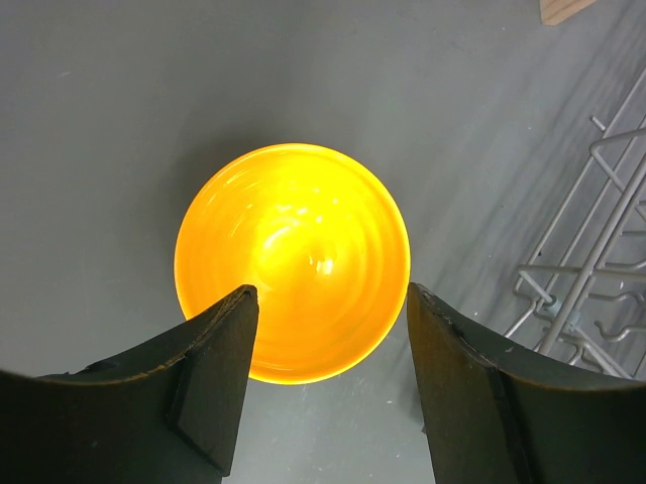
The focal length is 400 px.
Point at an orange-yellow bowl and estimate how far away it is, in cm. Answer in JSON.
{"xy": [293, 257], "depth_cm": 23.9}
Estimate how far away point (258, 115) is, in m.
0.25
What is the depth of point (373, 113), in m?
0.27
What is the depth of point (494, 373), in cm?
6.9
